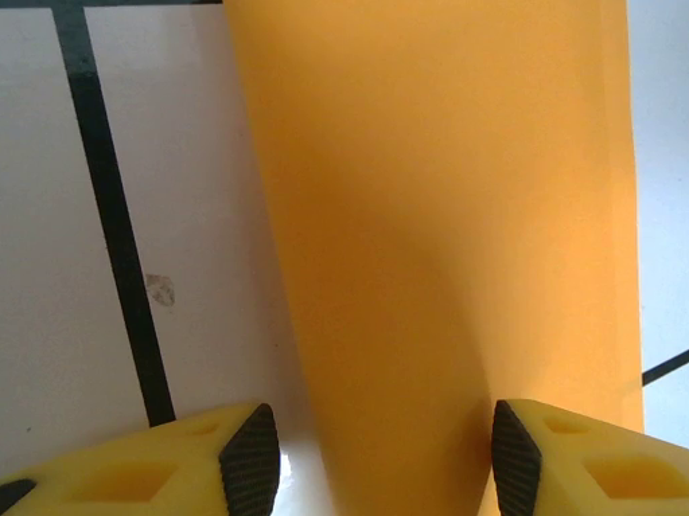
| the thin orange-yellow paper sheet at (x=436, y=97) distance from fingertips | 2.3 in |
